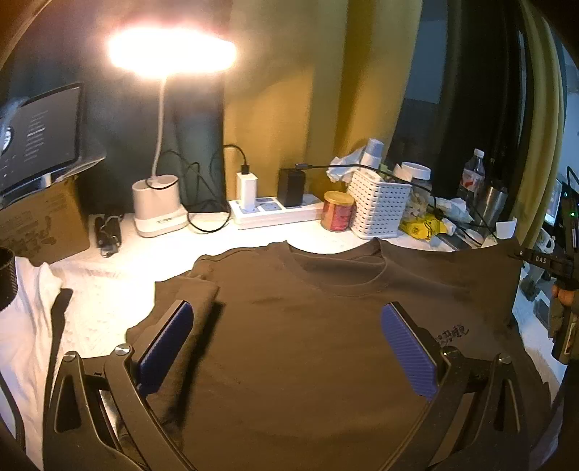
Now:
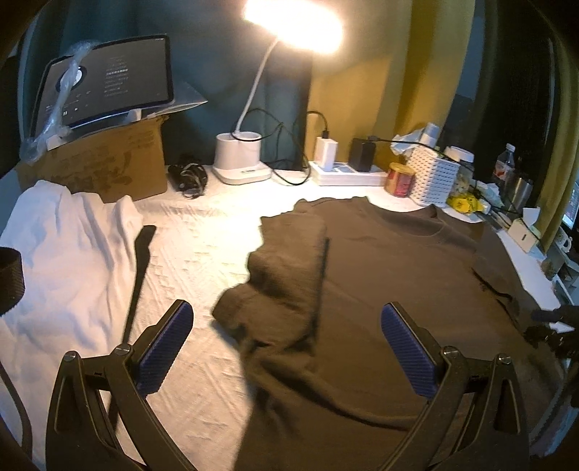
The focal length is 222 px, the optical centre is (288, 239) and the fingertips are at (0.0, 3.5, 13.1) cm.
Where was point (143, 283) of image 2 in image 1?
[59, 347]
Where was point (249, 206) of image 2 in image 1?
[153, 265]
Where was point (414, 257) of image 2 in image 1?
[336, 319]
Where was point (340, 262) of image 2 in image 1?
[229, 336]
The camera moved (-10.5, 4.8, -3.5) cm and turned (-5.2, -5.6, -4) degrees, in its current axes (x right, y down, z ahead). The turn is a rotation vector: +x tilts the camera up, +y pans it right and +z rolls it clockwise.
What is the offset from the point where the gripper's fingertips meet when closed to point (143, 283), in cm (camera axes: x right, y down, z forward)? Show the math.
Same point in image 1: (59, 347)
Lens distortion: too large to triangulate
Depth by eye ≈ 19.0 cm
Right of the camera ≈ -14.9 cm
Down from the camera ≈ 4.5 cm
From the fingertips = (right, down, depth) - fingertips = (-14.9, 4.5, 19.0) - (0.0, 3.5, 13.1) = (-14.9, 1.0, 5.9) cm
Between the fingers? no
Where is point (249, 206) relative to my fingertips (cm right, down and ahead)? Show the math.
Same point in image 1: (153, 265)
Lens distortion: too large to triangulate
Depth by eye ≈ 32.4 cm
Right of the camera = (x - centre x) × depth / focal length = (249 - 288) × 32.4 / 222 = -5.7 cm
Down from the camera = (y - centre y) × depth / focal length = (206 - 239) × 32.4 / 222 = -4.8 cm
From the fingertips = (right, down, depth) - fingertips = (-5.7, -4.8, 32.4) - (0.0, 3.5, 13.1) = (-5.7, -8.3, 19.3) cm
Between the fingers? no
